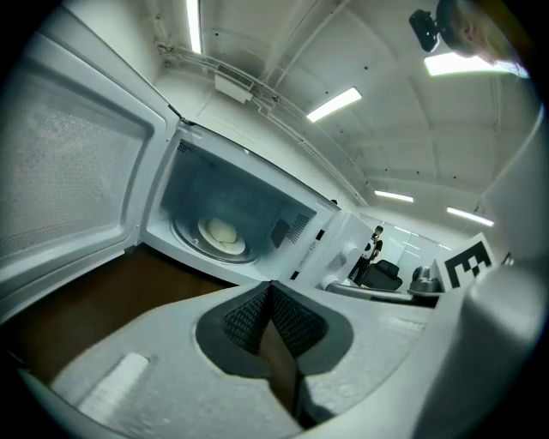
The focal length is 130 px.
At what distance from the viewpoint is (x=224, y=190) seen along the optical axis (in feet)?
1.48

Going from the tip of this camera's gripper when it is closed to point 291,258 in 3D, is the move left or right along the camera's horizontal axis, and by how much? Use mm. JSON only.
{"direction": "right", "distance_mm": 29}

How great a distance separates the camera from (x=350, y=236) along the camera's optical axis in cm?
23.8

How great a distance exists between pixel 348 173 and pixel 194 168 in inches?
179.85

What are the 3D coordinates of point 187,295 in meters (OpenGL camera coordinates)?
(-0.145, -0.130, -0.176)

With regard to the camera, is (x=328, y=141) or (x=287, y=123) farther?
(x=328, y=141)

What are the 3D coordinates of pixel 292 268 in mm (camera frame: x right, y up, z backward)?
(40, -109, -266)

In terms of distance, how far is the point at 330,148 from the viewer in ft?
11.00

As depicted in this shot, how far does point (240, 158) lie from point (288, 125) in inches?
139.85

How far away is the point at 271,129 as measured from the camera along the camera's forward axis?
120.86 inches

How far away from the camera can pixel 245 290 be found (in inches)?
3.50

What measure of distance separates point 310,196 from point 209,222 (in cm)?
25.2

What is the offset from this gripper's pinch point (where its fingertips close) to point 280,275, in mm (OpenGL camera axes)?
(8, -70, -154)

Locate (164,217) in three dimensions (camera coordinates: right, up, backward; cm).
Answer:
(-24.6, 0.2, -24.2)

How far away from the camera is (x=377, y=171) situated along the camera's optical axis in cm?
351.3

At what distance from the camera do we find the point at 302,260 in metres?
0.27

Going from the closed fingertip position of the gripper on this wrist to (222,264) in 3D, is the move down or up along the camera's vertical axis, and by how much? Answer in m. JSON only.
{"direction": "down", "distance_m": 0.039}

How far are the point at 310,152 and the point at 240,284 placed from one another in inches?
154.53

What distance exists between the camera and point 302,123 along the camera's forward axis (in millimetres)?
2935

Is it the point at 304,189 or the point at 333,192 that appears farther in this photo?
the point at 333,192

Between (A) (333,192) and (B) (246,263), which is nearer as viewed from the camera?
(B) (246,263)

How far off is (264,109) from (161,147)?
357.9cm

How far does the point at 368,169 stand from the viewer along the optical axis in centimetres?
374.1

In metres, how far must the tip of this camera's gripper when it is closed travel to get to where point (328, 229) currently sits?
0.18

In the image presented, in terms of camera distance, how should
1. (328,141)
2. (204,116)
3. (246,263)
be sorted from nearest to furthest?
1. (246,263)
2. (204,116)
3. (328,141)

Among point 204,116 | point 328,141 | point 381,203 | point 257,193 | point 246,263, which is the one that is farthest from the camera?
point 381,203

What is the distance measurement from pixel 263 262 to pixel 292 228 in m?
0.13
